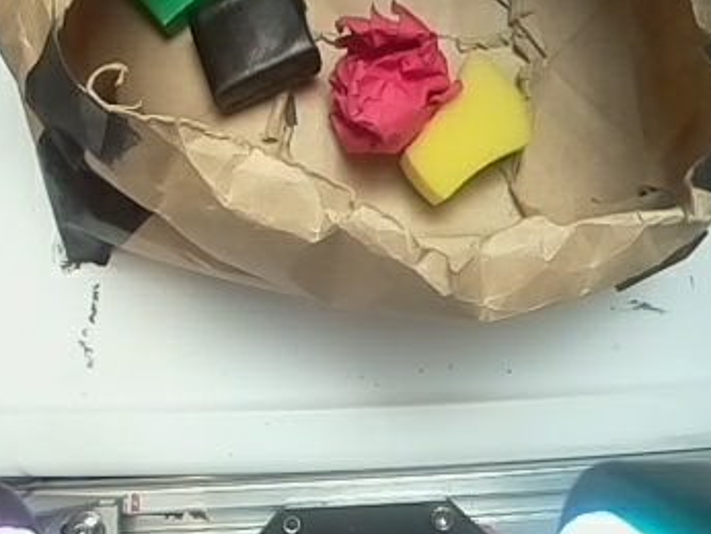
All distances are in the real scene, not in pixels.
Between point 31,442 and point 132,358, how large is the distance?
0.057 metres

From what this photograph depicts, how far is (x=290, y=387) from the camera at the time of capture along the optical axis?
286 mm

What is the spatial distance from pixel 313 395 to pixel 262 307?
4.3 centimetres

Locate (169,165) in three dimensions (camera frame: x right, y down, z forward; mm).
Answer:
(-49, -27, 177)

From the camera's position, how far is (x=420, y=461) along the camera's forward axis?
28.7 cm

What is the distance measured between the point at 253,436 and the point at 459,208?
131 mm

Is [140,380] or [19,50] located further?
[140,380]

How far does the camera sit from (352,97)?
25.8 centimetres

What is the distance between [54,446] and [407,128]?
0.198 m

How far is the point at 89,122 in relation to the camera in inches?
6.93

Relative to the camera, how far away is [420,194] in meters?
0.296

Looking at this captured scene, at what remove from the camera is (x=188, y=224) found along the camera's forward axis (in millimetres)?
190

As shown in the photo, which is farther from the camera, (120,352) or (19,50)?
(120,352)

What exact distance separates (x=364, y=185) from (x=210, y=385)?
108 mm

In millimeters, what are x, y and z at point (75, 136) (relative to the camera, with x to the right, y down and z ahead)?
(-78, -37, 183)

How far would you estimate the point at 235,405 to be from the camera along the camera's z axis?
28.4cm

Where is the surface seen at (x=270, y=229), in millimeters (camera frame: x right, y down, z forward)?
(-22, -10, 180)

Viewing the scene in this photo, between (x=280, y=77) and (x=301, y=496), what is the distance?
6.93 inches

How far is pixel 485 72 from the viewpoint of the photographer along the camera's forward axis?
282 mm

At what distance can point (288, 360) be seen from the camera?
0.287 metres
